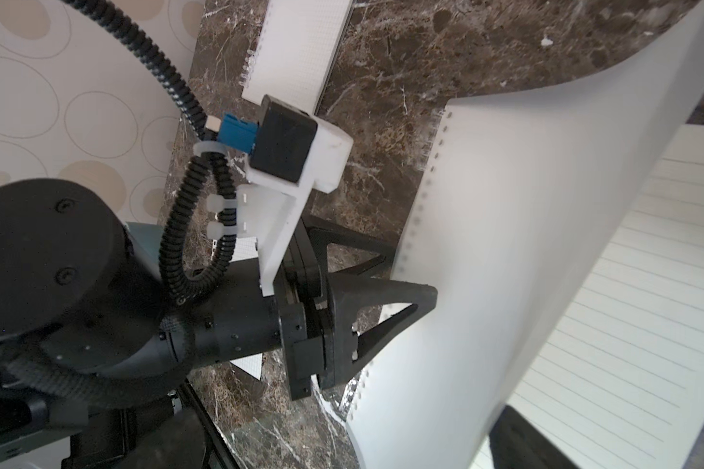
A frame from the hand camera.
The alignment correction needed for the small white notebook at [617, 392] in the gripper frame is 5.7 inches right and 2.2 inches down.
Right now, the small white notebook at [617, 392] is 6.6 inches from the gripper tips.
